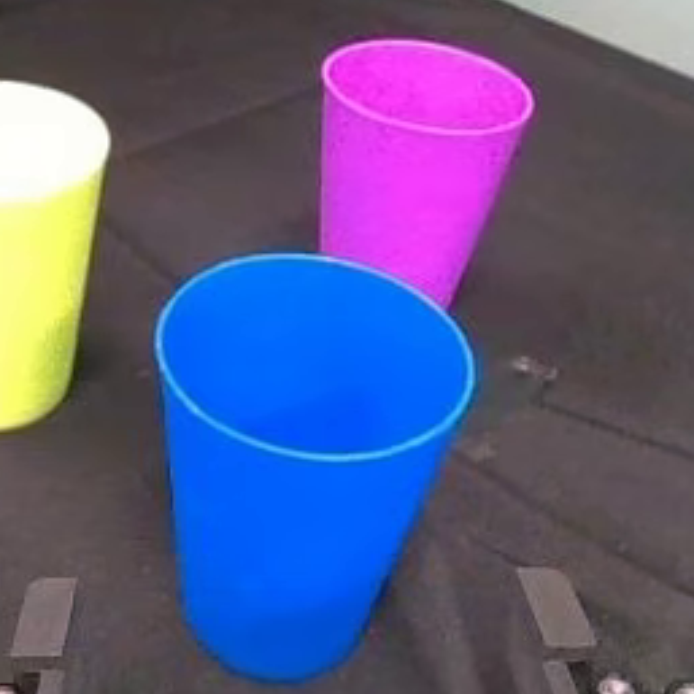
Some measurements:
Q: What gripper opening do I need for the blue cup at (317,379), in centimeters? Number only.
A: 5.6
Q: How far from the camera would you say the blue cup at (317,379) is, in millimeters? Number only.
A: 256
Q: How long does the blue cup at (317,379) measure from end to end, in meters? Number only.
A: 0.091
